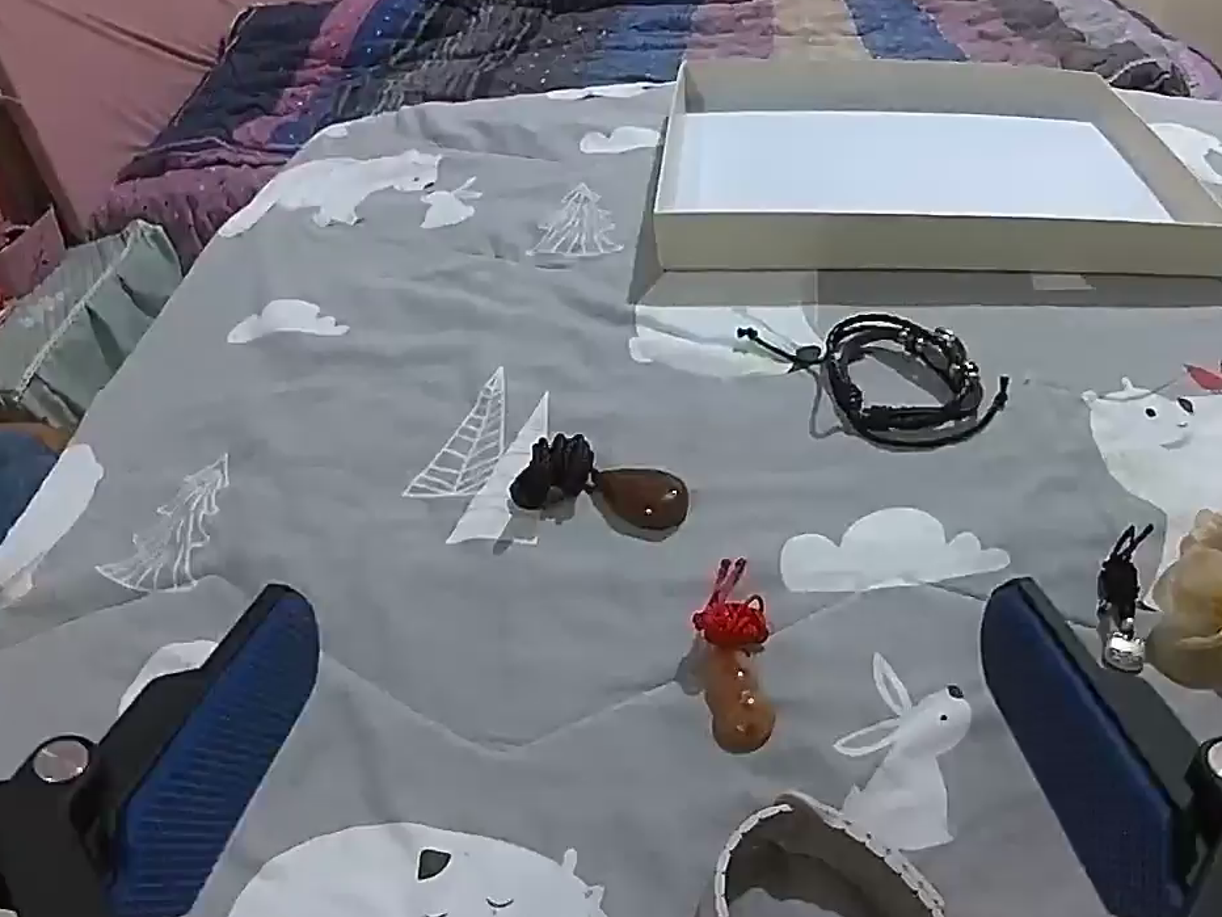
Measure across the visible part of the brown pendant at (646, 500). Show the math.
Physical span ≈ 3.2 cm
Endpoints: (602, 500), (689, 500)
Span in pixels = 689 - 602 = 87 px
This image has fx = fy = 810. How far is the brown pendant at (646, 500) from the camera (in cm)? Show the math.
Distance from the camera = focal length × physical span / span in pixels = 810 × 3.2 / 87 = 29.8 cm
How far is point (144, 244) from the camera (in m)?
1.239
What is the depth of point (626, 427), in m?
0.337
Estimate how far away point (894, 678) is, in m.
0.235
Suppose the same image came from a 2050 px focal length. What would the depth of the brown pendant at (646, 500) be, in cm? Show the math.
Distance from the camera = focal length × physical span / span in pixels = 2050 × 3.2 / 87 = 75.4 cm
